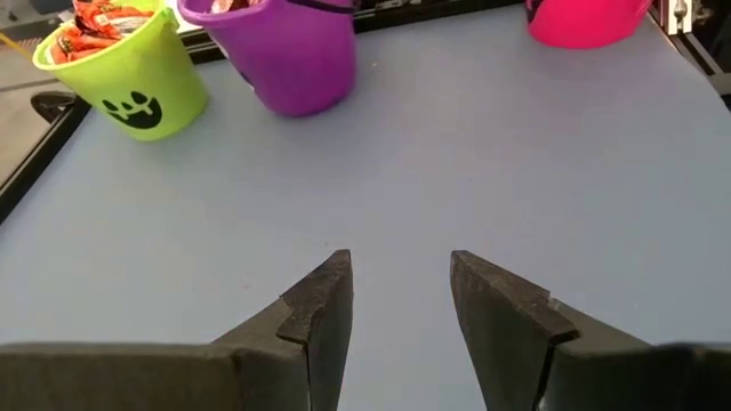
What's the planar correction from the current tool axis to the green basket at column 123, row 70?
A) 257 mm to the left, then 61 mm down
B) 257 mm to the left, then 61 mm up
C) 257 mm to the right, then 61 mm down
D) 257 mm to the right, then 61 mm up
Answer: B) 257 mm to the left, then 61 mm up
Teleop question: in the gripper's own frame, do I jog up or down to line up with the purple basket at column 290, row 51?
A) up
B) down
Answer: A) up
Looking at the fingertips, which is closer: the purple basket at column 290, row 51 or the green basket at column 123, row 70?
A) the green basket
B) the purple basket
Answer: B) the purple basket
